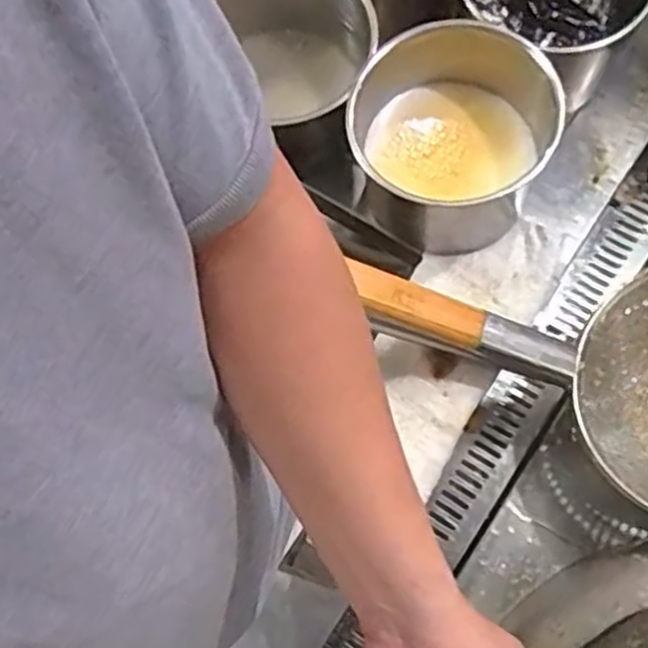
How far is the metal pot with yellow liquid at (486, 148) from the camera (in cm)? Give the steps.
Edges: (455, 19), (455, 255)
Real span ≈ 21.3 cm
Apparent span = 255 − 19 = 236 px
Focal length ≈ 720 px
Depth = focal length × real span / apparent span = 720 × 21.3 / 236 = 65.0 cm
